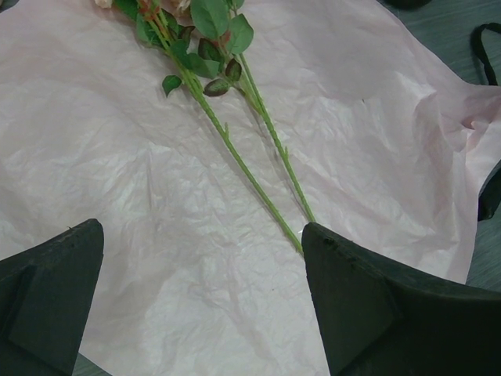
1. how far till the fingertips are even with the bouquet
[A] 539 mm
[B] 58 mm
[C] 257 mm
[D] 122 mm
[C] 257 mm
